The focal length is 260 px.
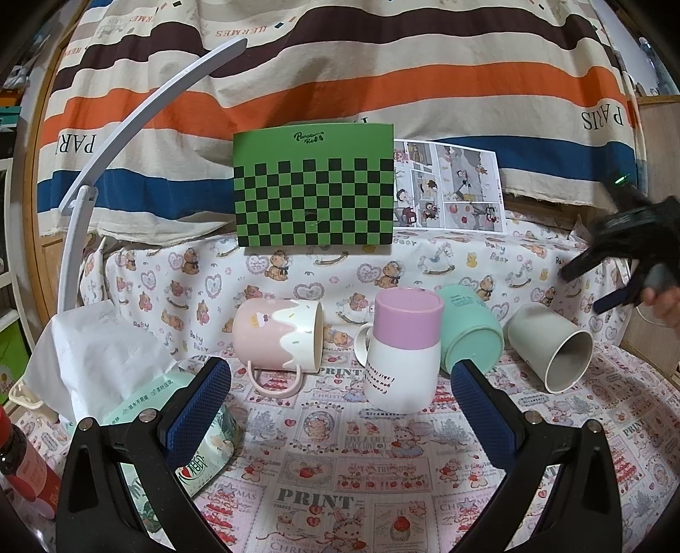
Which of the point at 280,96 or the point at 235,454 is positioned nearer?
the point at 235,454

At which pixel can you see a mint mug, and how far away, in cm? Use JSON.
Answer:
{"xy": [470, 332], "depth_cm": 23.5}

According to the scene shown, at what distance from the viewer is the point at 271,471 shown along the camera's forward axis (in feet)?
0.526

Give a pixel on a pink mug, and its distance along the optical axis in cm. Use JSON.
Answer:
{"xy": [279, 338], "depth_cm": 25.5}

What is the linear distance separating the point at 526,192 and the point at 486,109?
0.165 meters

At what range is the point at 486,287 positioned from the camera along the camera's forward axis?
0.306m

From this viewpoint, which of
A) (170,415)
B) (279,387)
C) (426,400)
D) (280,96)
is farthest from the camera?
(280,96)

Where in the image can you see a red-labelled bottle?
(26, 472)

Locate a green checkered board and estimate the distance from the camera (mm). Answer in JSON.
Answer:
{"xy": [315, 192], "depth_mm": 259}

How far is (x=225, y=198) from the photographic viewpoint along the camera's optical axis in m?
0.335

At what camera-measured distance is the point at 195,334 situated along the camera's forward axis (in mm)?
334

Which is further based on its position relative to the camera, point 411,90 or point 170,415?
point 411,90

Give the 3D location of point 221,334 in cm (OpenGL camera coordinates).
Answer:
(-15.7, -6.7, -32.1)

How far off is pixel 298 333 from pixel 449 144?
0.391m

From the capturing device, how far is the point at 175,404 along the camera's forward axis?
0.069m

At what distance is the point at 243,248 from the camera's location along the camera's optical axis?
0.301 metres

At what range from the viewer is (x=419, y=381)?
216 mm

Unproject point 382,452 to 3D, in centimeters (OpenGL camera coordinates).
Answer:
(3.6, -13.9, -18.1)

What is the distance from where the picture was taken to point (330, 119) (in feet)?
1.125

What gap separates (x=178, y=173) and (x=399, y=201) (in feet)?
1.080

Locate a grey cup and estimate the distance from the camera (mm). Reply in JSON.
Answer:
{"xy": [551, 345], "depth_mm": 208}

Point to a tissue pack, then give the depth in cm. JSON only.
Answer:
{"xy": [204, 462], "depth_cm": 13.9}

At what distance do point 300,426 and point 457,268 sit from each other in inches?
9.87
